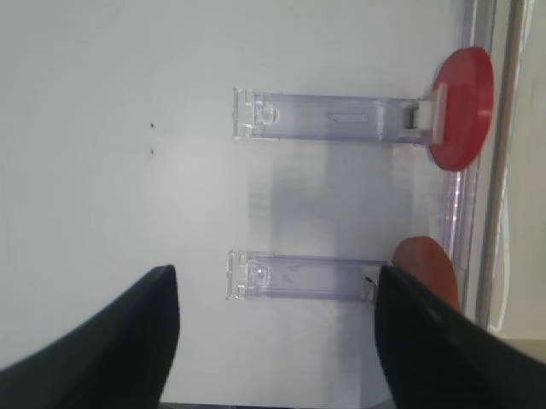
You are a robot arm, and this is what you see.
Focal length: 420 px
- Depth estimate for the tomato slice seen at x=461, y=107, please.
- 26.0 centimetres
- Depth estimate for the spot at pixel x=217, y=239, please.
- 33.2 centimetres
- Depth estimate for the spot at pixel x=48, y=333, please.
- 34.0 centimetres
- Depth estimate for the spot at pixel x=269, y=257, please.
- 33.4 centimetres
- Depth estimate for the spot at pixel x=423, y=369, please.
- 8.6 centimetres
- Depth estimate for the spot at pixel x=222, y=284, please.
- 33.6 centimetres
